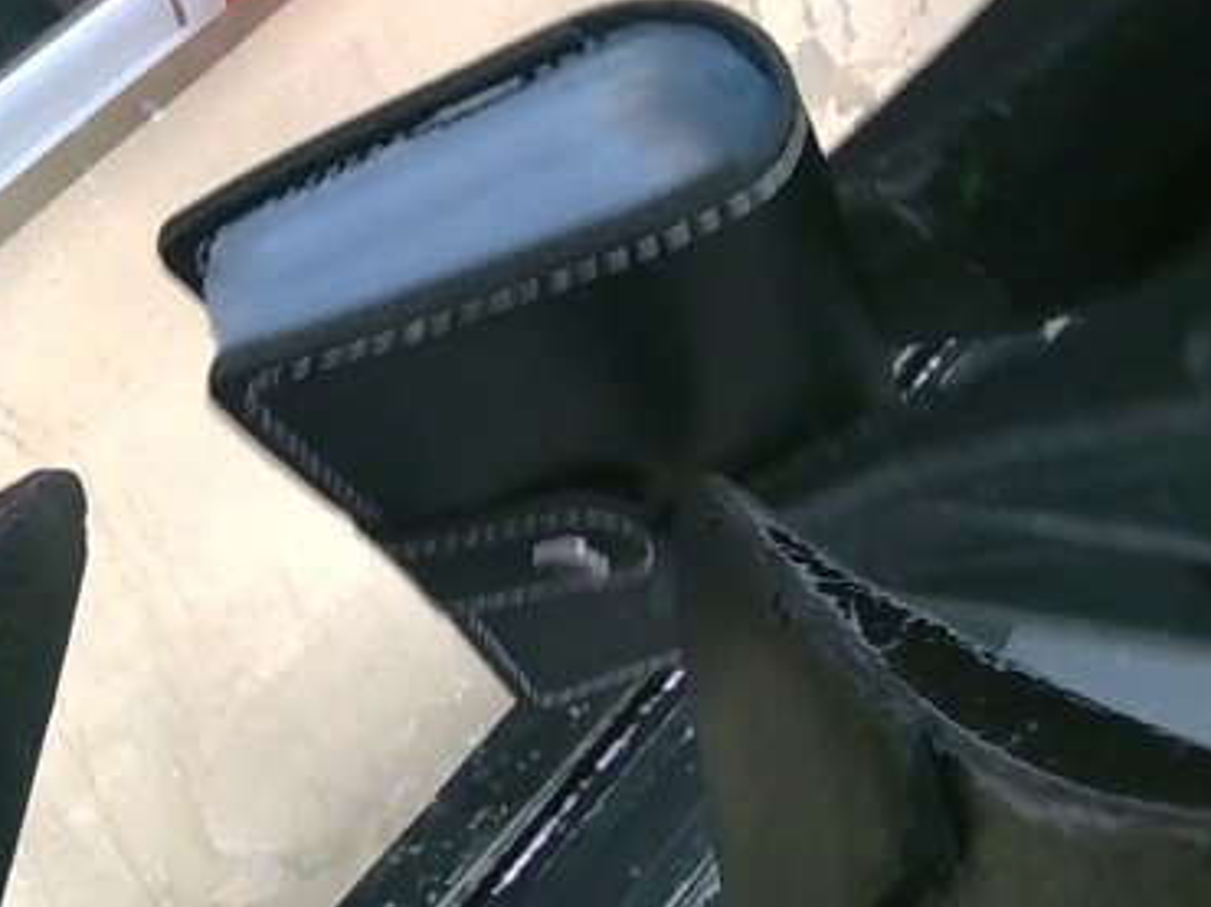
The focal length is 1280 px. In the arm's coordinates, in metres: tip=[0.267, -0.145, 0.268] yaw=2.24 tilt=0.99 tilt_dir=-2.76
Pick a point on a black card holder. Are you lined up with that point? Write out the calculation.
Black card holder: at (643, 319)
Going straight down, the gripper lands at: (381, 503)
Gap right in the image ≈ 0.016 m
Gap up in the image ≈ 0.020 m
Image right, in the arm's axes = (cos(yaw), sin(yaw)) = (cos(2.24), sin(2.24)) = (-0.620, 0.784)
Image up, in the arm's axes = (-sin(yaw), cos(yaw)) = (-0.784, -0.620)
Move = gap right × image right + gap up × image up = 0.016 × (-0.620, 0.784) + 0.020 × (-0.784, -0.620) = (-0.026, 0.000) m
New position = tip + move = (0.267, -0.145) + (-0.026, 0.000) = (0.241, -0.145) m
Length of the move = √((-0.026)² + 0.000²) = 0.026 m
Lined up (within 0.02 m)? 0.026 ≥ 0.02, so no
